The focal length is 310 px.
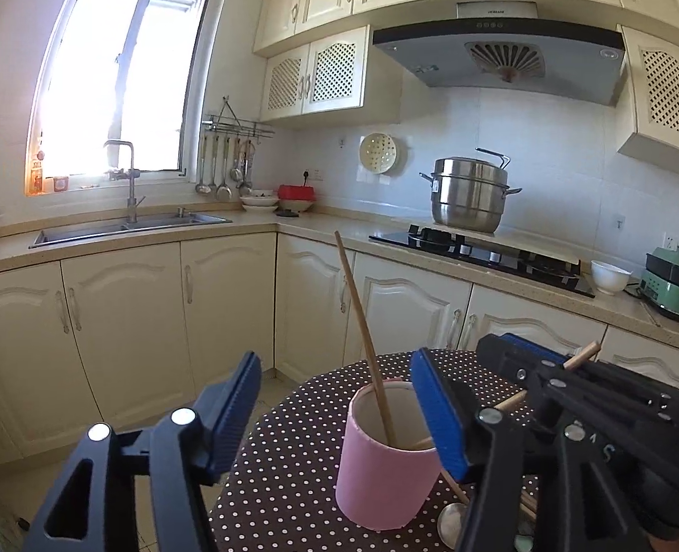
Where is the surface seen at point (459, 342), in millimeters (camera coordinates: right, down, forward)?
(338, 188, 805)

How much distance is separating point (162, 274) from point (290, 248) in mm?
477

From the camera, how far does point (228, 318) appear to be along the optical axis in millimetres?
1105

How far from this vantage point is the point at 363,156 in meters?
1.510

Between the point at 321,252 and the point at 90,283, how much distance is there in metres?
0.777

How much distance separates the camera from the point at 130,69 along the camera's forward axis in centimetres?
100.9

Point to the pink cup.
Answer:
[382, 473]

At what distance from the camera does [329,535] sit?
18.4cm

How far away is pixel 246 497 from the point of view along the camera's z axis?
0.208 metres

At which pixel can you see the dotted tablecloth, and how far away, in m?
[292,503], 0.210 m

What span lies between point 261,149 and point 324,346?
1201mm

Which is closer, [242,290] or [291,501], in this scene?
[291,501]

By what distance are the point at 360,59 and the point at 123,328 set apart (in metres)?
1.445

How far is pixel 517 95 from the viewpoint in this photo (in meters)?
1.029

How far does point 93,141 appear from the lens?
98.6cm

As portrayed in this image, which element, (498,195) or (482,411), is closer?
(482,411)

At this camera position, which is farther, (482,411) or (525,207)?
(525,207)

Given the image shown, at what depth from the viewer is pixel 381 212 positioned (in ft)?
5.051

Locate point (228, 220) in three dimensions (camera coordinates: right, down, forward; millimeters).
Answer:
(-431, -219, 1128)
